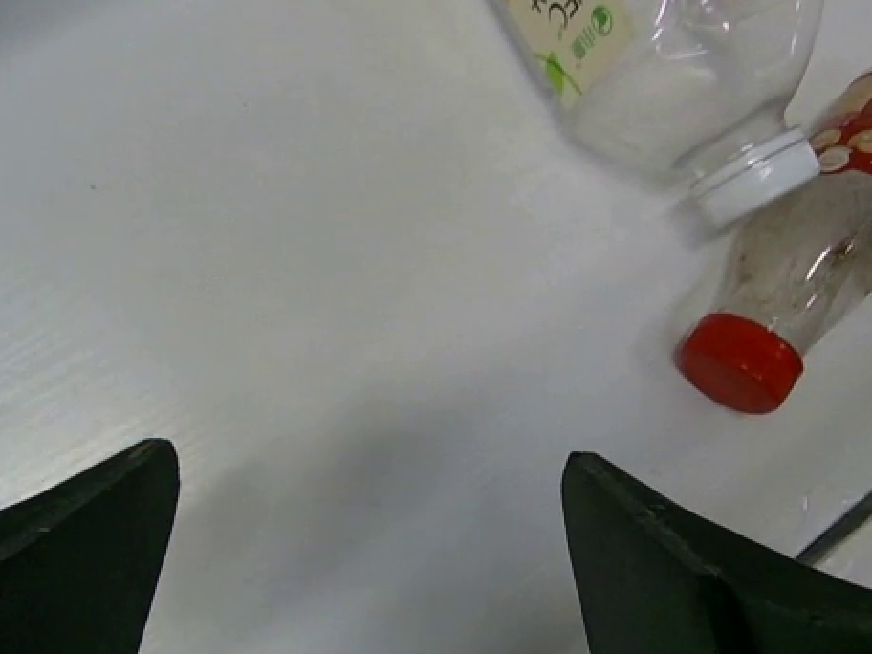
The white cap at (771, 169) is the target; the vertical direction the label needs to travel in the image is down.
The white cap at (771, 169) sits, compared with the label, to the right in the photo.
